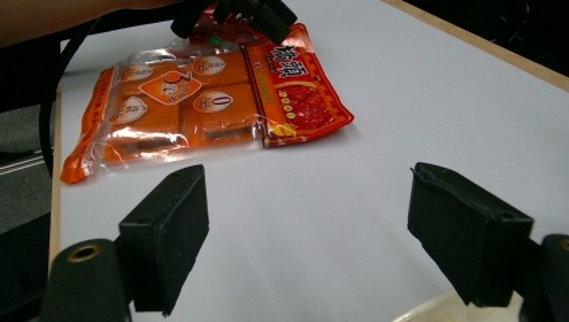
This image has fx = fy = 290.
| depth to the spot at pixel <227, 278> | 7.4 inches |
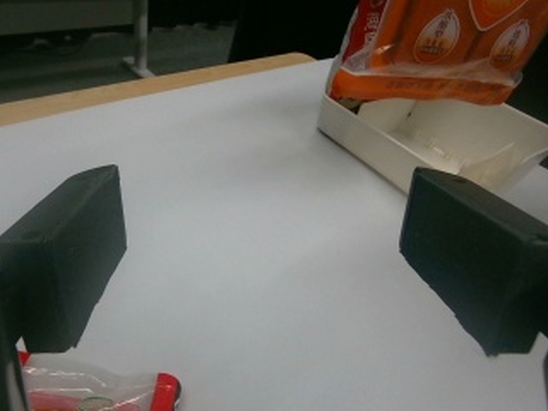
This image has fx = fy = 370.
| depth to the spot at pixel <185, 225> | 12.5 inches |
